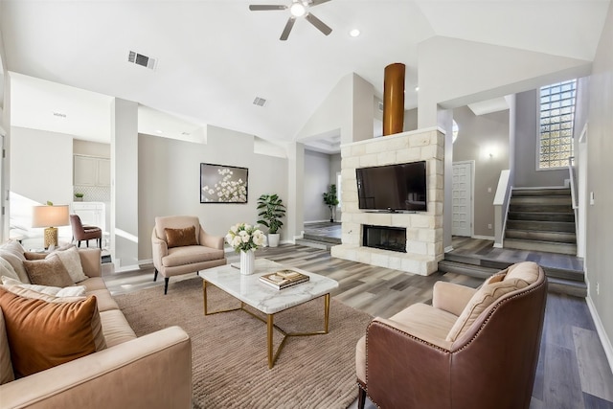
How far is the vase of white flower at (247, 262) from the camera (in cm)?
256.1
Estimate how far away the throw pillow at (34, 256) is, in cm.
217.3
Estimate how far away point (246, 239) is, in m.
2.504
